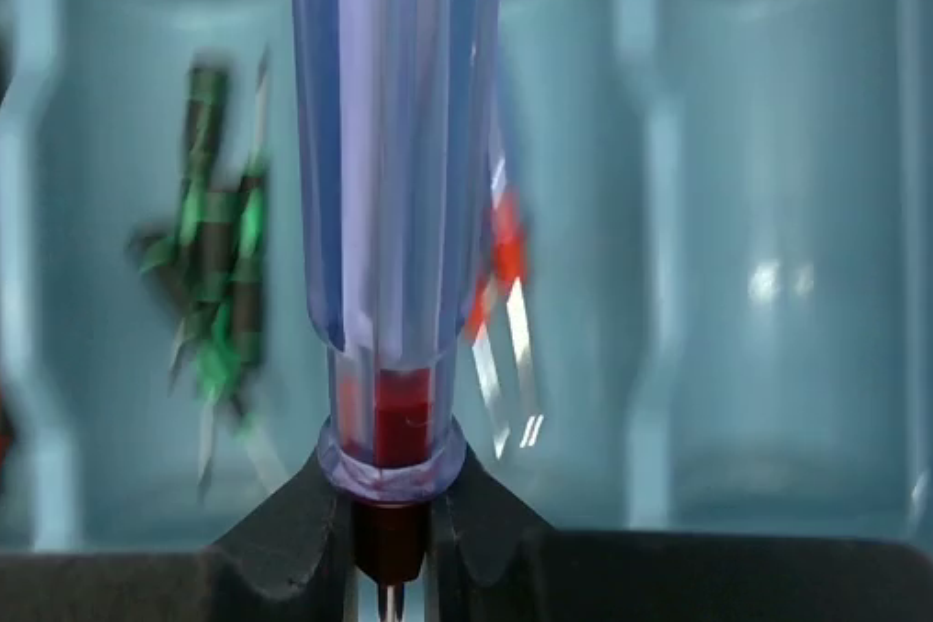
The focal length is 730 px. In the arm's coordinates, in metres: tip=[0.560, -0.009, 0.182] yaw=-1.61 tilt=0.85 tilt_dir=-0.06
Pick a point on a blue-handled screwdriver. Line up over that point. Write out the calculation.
Blue-handled screwdriver: pixel (392, 145)
Going straight down, the gripper lands at: (386, 428)
Gap right in the picture ≈ -0.001 m
Gap up in the picture ≈ 0.041 m
Picture right, in the arm's axes = (cos(yaw), sin(yaw)) = (cos(-1.61), sin(-1.61)) = (-0.039, -0.999)
Picture up, in the arm's axes = (-sin(yaw), cos(yaw)) = (0.999, -0.039)
Move = gap right * picture right + gap up * picture up = -0.001 * (-0.039, -0.999) + 0.041 * (0.999, -0.039) = (0.041, -0.001) m
Target = tip + move = (0.560, -0.009) + (0.041, -0.001) = (0.601, -0.010) m
Length of the move = sqrt(0.041^2 + (-0.001)^2) = 0.041 m
Lined up already (within 0.02 m)? 0.041 >= 0.02, so no
